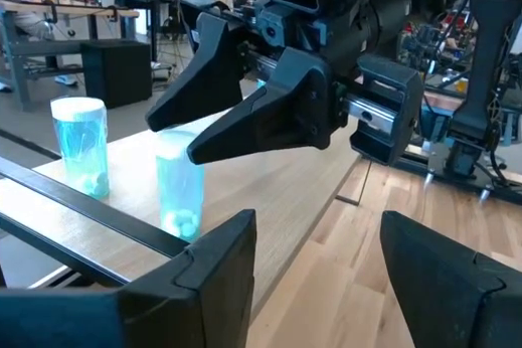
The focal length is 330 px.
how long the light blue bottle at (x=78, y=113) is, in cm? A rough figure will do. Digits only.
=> 6
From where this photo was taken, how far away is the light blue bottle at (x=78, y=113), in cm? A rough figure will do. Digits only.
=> 19
